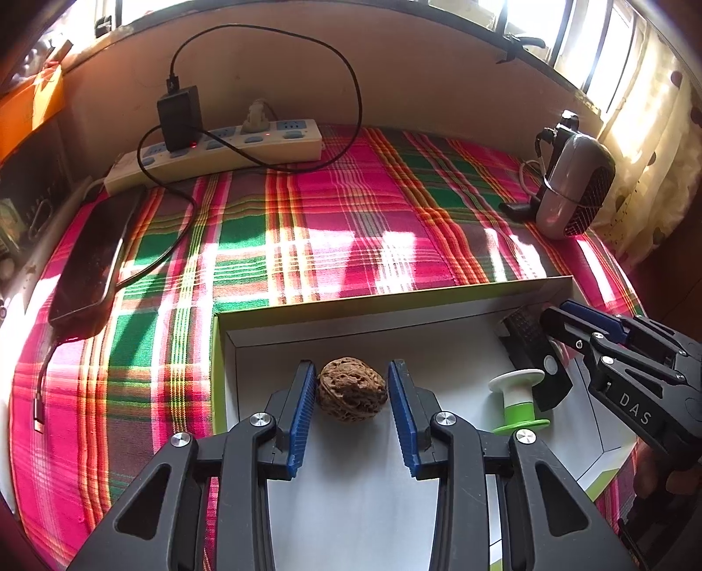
1. Judging by the image, how wide do you think the brown walnut is? Measure in metres.
0.031 m
2. In this picture, how far from the camera is the brown walnut? Measure in metres.
0.103 m
3. In terms of depth, which comes first from the camera: the power strip or the black textured block?
The black textured block
